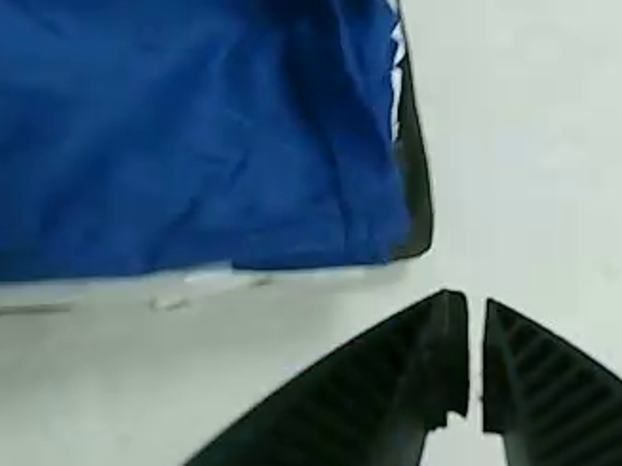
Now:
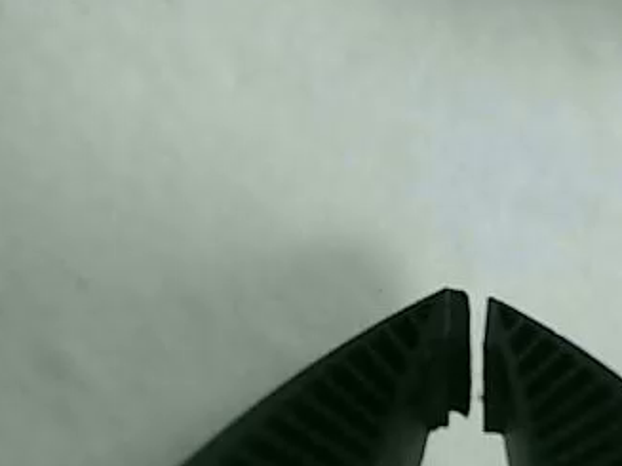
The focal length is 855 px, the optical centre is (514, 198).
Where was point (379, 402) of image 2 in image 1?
on the gripper
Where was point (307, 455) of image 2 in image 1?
on the gripper
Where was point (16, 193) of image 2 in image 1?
out of view
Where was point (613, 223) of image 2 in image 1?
out of view
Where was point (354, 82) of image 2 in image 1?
out of view
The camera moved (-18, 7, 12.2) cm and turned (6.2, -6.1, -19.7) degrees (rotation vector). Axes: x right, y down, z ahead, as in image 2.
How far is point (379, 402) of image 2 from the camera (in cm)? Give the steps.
Match in image 1: it moves with the camera, so can't triangulate
Depth: about 10.6 cm
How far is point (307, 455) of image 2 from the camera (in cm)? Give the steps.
Match in image 1: it moves with the camera, so can't triangulate
Depth: about 9.6 cm
